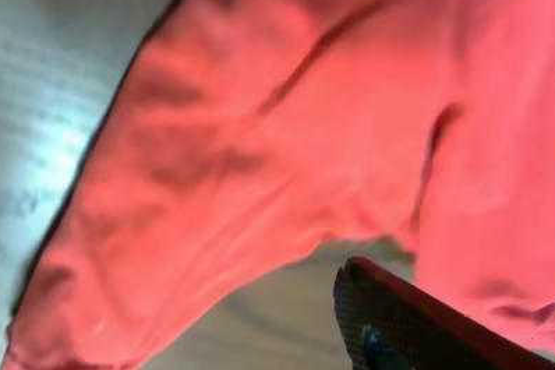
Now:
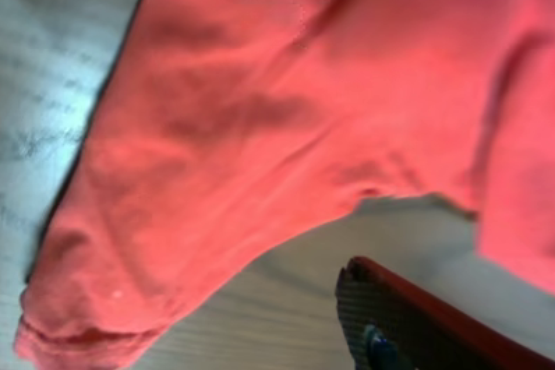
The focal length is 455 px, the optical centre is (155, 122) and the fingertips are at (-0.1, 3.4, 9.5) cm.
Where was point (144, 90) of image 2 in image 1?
[131, 142]
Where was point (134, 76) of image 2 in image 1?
[123, 129]
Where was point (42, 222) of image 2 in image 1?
[31, 258]
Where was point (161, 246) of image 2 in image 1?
[142, 281]
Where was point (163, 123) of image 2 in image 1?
[147, 170]
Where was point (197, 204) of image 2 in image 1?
[175, 243]
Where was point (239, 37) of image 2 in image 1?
[214, 99]
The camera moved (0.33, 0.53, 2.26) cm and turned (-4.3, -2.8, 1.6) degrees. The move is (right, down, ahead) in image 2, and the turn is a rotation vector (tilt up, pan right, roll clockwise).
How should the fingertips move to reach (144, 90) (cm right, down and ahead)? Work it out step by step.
Same point in image 1: (131, 142)
Lens distortion: small
Without the rotation = (131, 142) rotated by (4.3, 2.8, -1.6) degrees = (153, 108)
Disparity in y = 108 − 90 = 18 px
Pixels from centre = 108 − 122 = -14 px
Depth = (focal length × move down − pixels from centre × move ahead) / disparity = (455 × 0.53 − (-14) × 2.26) / 18 = (241.15 − (-31.64)) / 18 = 272.79 / 18 = 15.2 cm
Right of the camera = (x − centre x) × depth / focal length = (144 − 155) × 15.2 / 455 = -0.4 cm
Down from the camera = (y − centre y) × depth / focal length = (90 − 122) × 15.2 / 455 = -1.1 cm
Offset = (right, down, depth) − fingertips = (-0.4, -1.1, 15.2) − (-0.1, 3.4, 9.5) = (-0.3, -4.5, 5.7) cm
Would closing now pinch that exact spot? no
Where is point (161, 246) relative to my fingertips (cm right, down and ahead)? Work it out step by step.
Same point in image 1: (142, 281)
Lens distortion: small
Without the rotation = (142, 281) rotated by (4.3, 2.8, -1.6) degrees = (168, 244)
Disparity in x = 168 − 161 = 7 px, too small to triangulate
Estimated depth ≈ 18.4 cm
Right of the camera = (x − centre x) × depth / focal length = (161 − 155) × 18.4 / 455 = 0.2 cm
Down from the camera = (y − centre y) × depth / focal length = (246 − 122) × 18.4 / 455 = 5.0 cm
Offset = (right, down, depth) − fingertips = (0.2, 5.0, 18.4) − (-0.1, 3.4, 9.5) = (0.3, 1.6, 8.9) cm
Would closing now pinch that exact spot? no
